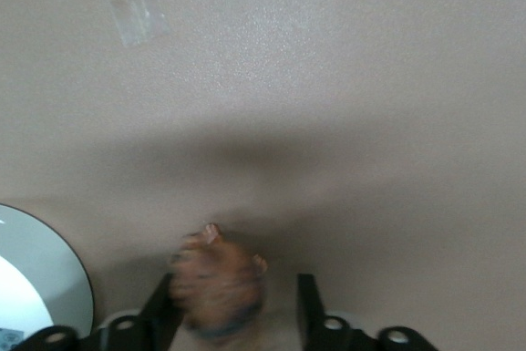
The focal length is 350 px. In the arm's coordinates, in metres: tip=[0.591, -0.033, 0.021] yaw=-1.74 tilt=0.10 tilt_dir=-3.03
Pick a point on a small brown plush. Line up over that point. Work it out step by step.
Small brown plush: pixel (216, 284)
Going straight down, the gripper lands at: (238, 292)
Gap right in the image: about -0.007 m
Gap up in the image: about 0.023 m
Image right, in the arm's axes = (cos(yaw), sin(yaw)) = (cos(-1.74), sin(-1.74)) = (-0.168, -0.986)
Image up, in the arm's axes = (-sin(yaw), cos(yaw)) = (0.986, -0.168)
Move = gap right * image right + gap up * image up = -0.007 * (-0.168, -0.986) + 0.023 * (0.986, -0.168) = (0.024, 0.003) m
New position = tip + move = (0.591, -0.033) + (0.024, 0.003) = (0.615, -0.030) m
Length of the move = sqrt(0.024^2 + 0.003^2) = 0.024 m
Already lined up (within 0.02 m)? 0.024 >= 0.02, so no
